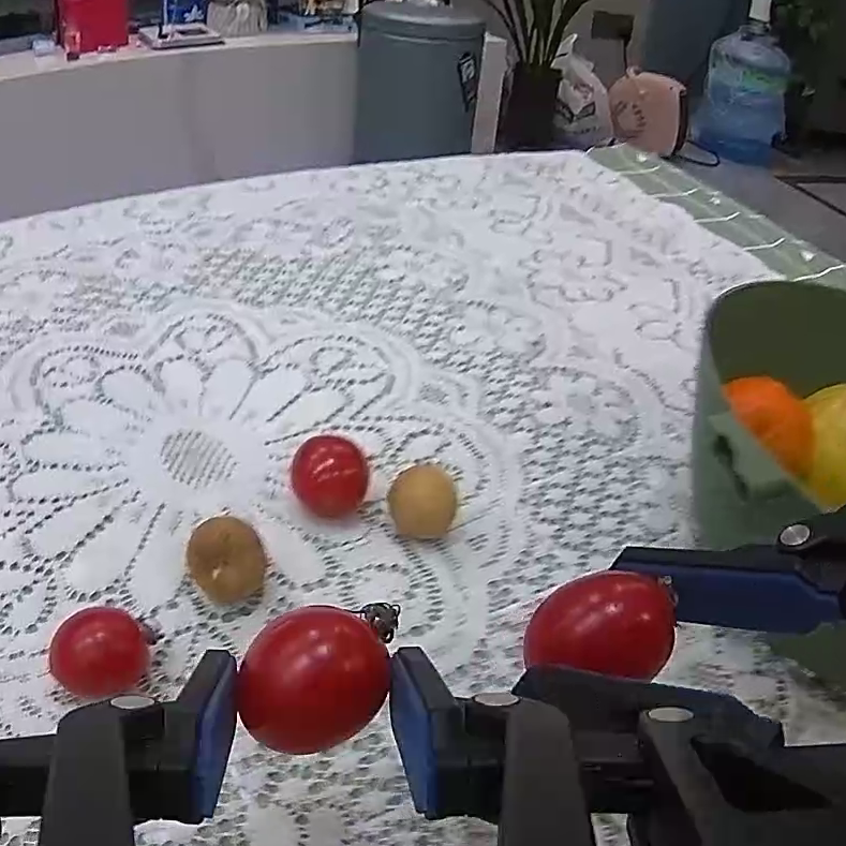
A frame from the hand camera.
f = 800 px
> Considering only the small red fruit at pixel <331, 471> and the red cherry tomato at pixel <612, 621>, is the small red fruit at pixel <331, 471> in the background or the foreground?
the background
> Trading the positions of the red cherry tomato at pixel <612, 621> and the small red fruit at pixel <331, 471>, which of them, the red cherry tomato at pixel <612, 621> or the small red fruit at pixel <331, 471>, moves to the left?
the red cherry tomato
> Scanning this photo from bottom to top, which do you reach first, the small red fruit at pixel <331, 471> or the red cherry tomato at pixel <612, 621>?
the red cherry tomato
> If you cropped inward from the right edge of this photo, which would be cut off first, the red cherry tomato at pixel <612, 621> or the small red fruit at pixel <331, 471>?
the red cherry tomato
